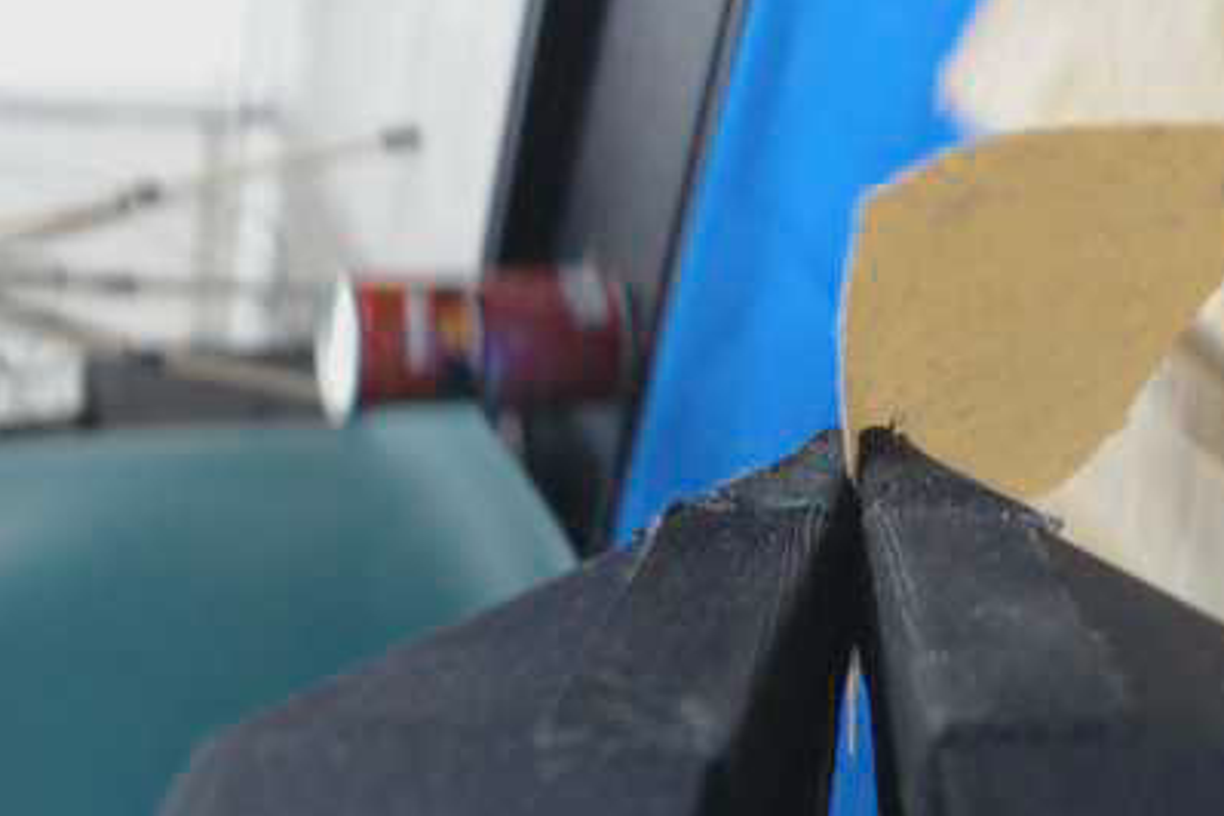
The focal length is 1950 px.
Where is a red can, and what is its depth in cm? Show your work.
Pixel: (532, 335)
Edge pixels: (470, 284), (478, 397)
Size in the image = √((478 − 470)² + (397 − 284)²) = 113 px
Real size ≈ 3.9 cm
Depth = focal length × real size / size in the image = 1950 × 3.9 / 113 = 67.3 cm
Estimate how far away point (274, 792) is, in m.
0.072
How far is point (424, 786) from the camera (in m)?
0.073
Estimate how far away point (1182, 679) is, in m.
0.085
